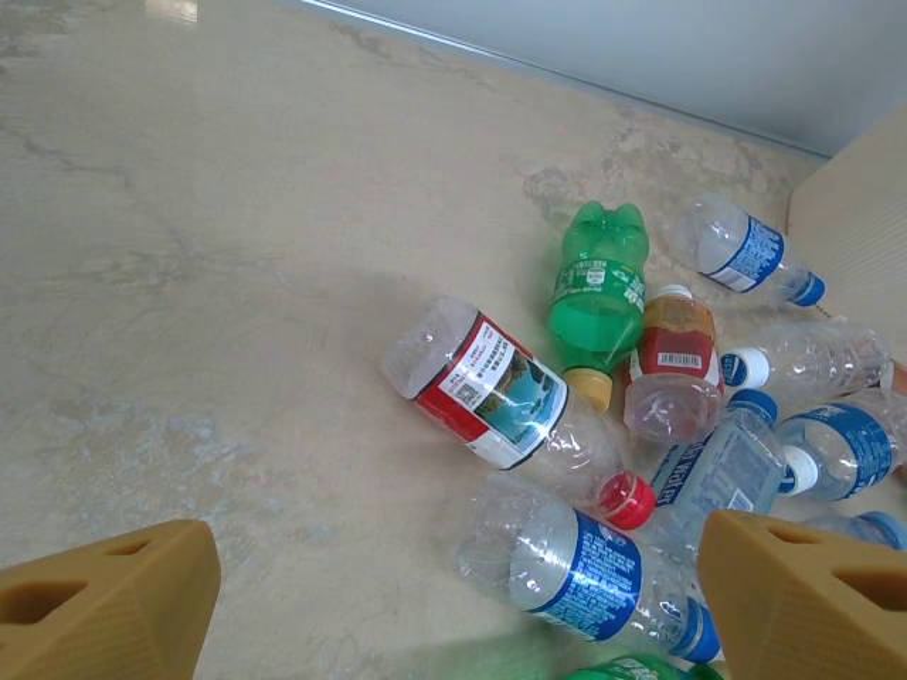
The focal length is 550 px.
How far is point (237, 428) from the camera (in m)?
0.282
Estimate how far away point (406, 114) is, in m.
0.436
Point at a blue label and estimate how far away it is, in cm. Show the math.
Location: (597, 598)
Opposite edges: (574, 628), (617, 533)
Size in pixels = sqrt((617 - 574)^2 + (628 - 533)^2) = 104 px
Physical size: about 5.0 cm
Distance from the camera = focal length * physical size / size in pixels = 550 * 5.0 / 104 = 26.4 cm
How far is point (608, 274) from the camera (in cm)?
35.5
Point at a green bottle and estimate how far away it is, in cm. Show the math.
Location: (600, 291)
Opposite edges: (553, 302), (642, 309)
Size in pixels = sqrt((642 - 553)^2 + (309 - 302)^2) = 89 px
Physical size: about 5.6 cm
Distance from the camera = focal length * physical size / size in pixels = 550 * 5.6 / 89 = 34.6 cm
